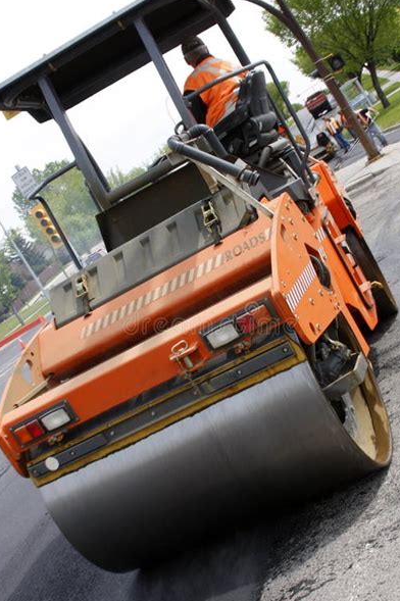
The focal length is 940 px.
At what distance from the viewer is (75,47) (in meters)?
5.80

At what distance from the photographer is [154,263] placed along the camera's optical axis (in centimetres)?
530

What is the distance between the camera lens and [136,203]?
582 centimetres

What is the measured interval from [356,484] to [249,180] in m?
1.71

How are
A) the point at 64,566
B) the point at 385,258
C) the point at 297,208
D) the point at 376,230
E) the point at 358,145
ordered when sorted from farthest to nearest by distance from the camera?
1. the point at 358,145
2. the point at 376,230
3. the point at 385,258
4. the point at 64,566
5. the point at 297,208

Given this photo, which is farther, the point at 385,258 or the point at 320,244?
the point at 385,258

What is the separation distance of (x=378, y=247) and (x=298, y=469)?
699cm

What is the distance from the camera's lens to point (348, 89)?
32252 millimetres

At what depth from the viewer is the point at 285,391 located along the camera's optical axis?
442 centimetres

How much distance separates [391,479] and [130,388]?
1.41 meters

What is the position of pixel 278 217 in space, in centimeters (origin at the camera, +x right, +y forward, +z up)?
(40, 487, 43)

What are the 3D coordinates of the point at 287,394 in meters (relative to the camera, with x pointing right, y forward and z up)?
(0.41, 4.42, -0.44)

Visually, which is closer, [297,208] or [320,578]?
[320,578]

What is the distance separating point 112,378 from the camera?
467 centimetres

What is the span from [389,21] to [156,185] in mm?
41545

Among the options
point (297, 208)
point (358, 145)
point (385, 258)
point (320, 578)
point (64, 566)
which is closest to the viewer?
point (320, 578)

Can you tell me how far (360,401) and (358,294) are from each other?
1510 mm

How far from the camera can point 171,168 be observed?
18.7ft

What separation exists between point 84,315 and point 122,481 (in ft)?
3.66

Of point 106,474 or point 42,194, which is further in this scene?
point 42,194

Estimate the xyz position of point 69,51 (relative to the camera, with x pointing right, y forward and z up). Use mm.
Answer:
(-795, 5807, 1521)

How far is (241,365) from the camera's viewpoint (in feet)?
14.9

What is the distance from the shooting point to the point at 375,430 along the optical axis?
17.3 ft
